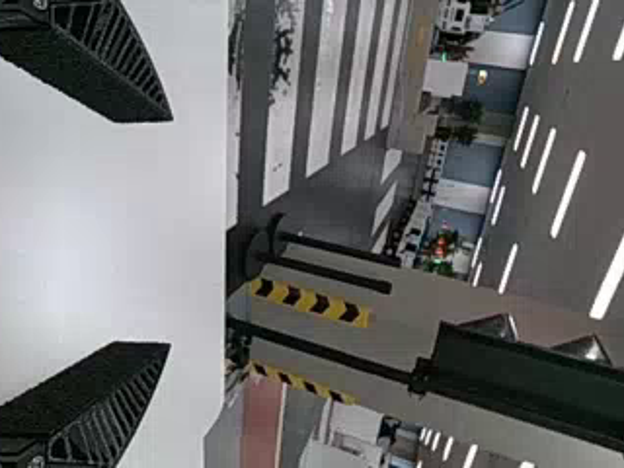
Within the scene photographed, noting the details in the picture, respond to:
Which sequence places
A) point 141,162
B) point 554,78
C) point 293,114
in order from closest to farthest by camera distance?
point 141,162, point 293,114, point 554,78

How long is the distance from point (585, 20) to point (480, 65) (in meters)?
6.497

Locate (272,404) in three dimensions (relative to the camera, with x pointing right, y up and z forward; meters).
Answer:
(-0.355, -1.530, 3.795)

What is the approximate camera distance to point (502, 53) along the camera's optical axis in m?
13.151

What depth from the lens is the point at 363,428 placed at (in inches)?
290.48

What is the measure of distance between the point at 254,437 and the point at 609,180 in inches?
173.84

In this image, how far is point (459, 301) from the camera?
9.309 ft

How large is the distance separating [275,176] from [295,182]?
1.266 feet

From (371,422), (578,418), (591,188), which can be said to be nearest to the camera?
(578,418)

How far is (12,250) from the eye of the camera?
1.168 ft

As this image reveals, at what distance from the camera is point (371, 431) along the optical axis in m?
7.406

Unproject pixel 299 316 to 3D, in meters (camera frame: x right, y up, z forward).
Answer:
(-0.079, -0.531, 2.718)

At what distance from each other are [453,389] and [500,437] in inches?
47.83

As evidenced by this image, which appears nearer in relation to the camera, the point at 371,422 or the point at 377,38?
the point at 377,38

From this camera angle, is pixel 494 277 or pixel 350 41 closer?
pixel 350 41

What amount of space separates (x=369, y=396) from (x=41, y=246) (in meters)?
2.611

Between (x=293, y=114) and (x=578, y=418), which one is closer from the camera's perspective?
(x=578, y=418)

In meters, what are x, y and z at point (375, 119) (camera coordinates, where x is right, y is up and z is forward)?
(0.788, 1.415, 5.214)

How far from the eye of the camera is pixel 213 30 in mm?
537

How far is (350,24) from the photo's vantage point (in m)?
3.410

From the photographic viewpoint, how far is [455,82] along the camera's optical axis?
8.154 metres

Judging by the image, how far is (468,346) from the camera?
164.9 centimetres

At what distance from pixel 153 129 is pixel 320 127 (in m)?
2.995
